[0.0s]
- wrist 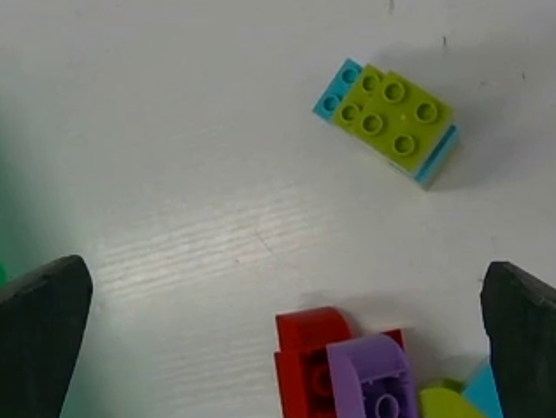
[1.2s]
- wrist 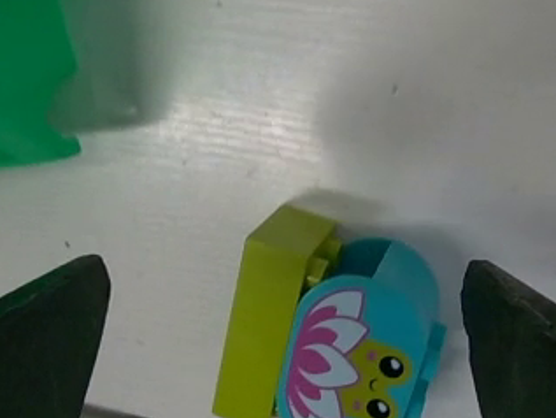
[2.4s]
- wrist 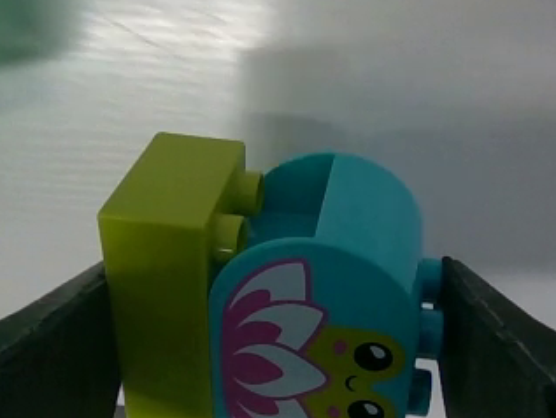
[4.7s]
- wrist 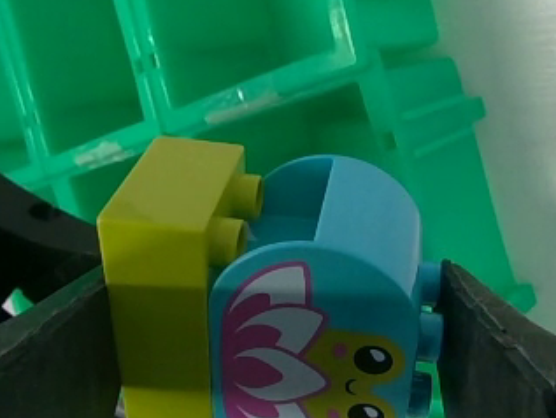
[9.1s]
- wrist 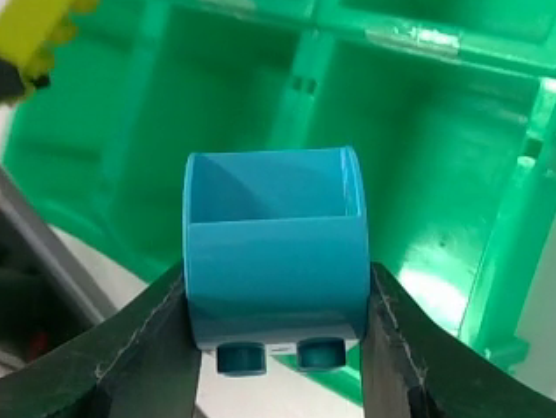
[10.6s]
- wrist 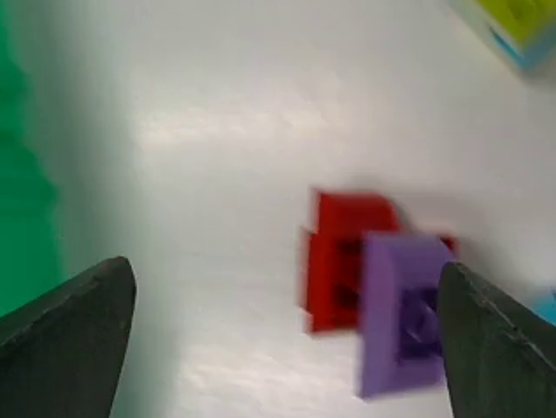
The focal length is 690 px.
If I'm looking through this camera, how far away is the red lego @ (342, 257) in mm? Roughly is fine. 280 millimetres
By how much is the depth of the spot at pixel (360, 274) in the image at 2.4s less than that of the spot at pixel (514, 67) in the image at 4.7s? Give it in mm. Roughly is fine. 175 millimetres
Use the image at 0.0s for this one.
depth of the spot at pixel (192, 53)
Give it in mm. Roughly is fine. 398 millimetres
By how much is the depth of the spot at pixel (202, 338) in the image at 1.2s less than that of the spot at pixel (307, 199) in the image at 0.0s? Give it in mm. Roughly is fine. 118 millimetres
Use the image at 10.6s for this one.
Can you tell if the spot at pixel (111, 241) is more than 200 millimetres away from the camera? yes
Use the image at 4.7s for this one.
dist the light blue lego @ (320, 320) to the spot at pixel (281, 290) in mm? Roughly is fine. 9 millimetres
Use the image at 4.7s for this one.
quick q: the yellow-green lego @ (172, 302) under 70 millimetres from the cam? no
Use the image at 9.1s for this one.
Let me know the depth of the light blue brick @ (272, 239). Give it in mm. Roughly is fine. 120 millimetres
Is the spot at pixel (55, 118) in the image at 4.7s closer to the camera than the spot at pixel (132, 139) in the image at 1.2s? no
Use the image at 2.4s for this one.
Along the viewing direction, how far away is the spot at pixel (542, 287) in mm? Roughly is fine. 176 millimetres
